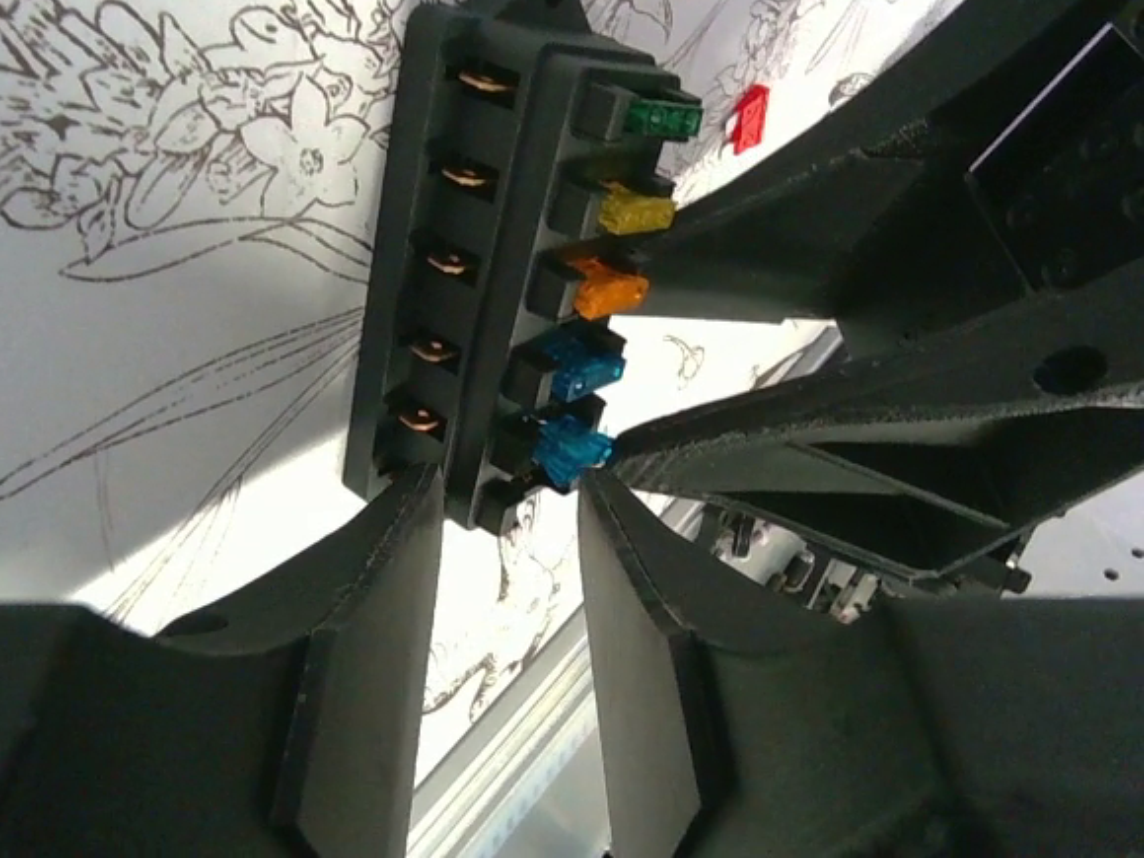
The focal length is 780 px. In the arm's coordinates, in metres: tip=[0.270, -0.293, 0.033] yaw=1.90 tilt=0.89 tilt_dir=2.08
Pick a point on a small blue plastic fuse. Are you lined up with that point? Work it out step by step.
Small blue plastic fuse: at (572, 448)
Spot straight below the gripper: (481, 480)
Offset right in the image ≈ 0.012 m
Offset up in the image ≈ 0.007 m
Image right, in the arm's axes = (cos(yaw), sin(yaw)) = (cos(1.90), sin(1.90)) = (-0.323, 0.946)
Image up, in the arm's axes = (-sin(yaw), cos(yaw)) = (-0.946, -0.323)
Move = offset right · image right + offset up · image up = 0.012 · (-0.323, 0.946) + 0.007 · (-0.946, -0.323) = (-0.010, 0.009) m
Goal = tip + move = (0.270, -0.293) + (-0.010, 0.009) = (0.260, -0.284) m
Distance to move = √((-0.010)² + 0.009²) = 0.013 m
Lined up (within 0.02 m)? 0.013 < 0.02, so yes
